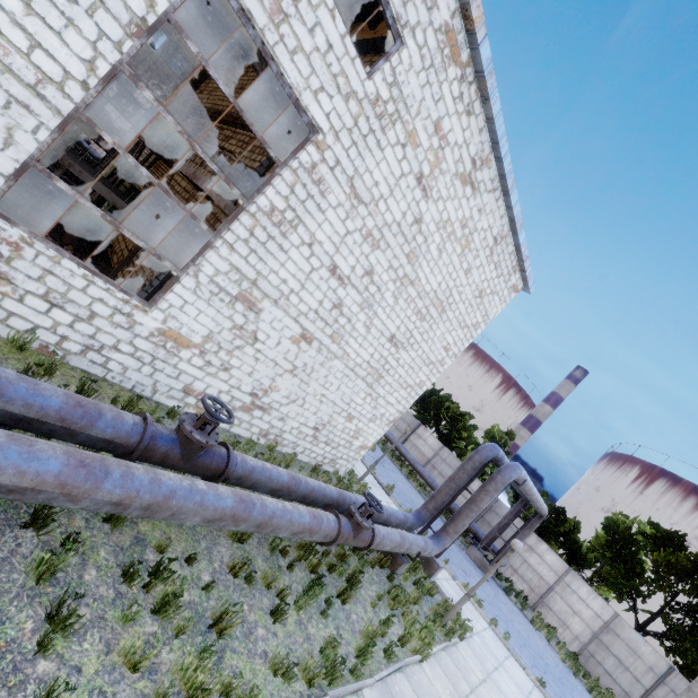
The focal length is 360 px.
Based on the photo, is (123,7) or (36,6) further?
(123,7)

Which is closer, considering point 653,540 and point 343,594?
point 343,594

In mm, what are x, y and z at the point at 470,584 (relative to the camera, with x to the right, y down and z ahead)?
(5717, 11103, 16985)

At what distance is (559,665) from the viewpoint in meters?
17.5

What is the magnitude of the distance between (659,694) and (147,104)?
56924 mm

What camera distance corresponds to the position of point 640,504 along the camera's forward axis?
72.7m

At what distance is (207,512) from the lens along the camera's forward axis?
496 cm

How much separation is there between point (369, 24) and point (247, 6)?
5513 mm

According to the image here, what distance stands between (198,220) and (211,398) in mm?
3734

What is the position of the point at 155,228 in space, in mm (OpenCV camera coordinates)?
(-6346, -3939, 11822)

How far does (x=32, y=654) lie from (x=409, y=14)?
11166mm

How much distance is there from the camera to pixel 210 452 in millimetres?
5996

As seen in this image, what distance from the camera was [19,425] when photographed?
13.3 feet

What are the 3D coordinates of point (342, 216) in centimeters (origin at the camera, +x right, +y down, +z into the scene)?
(-16, -324, 884)

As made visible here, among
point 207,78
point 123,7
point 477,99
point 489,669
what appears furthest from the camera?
point 207,78

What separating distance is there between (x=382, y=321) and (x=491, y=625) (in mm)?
12817

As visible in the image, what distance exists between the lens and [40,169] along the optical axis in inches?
223

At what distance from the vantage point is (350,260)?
9648 millimetres

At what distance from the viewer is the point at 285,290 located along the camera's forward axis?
29.6 feet

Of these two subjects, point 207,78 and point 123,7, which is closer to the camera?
point 123,7

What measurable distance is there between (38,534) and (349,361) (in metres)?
8.55

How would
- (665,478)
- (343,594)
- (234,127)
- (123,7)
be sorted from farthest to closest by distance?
(665,478), (234,127), (343,594), (123,7)

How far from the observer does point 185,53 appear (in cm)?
1957
